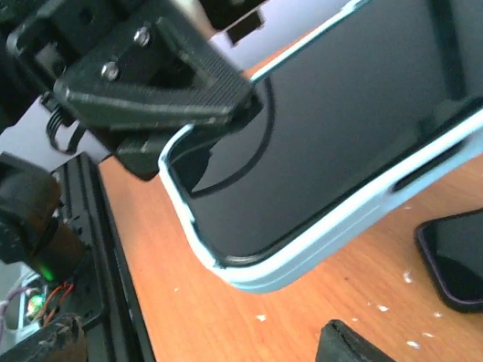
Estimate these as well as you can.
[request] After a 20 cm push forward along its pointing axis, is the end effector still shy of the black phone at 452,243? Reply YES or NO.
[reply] NO
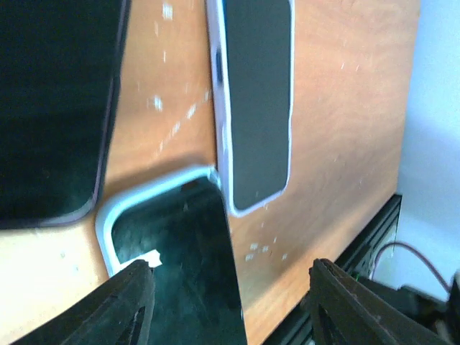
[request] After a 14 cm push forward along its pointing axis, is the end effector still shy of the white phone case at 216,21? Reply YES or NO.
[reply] NO
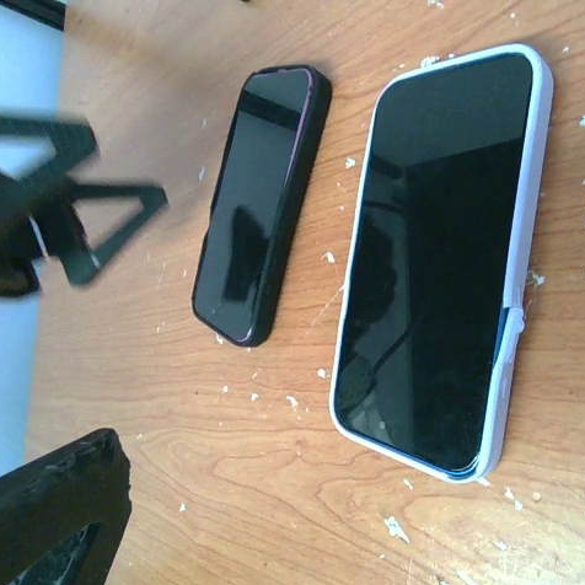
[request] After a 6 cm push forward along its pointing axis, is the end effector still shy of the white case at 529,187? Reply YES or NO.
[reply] YES
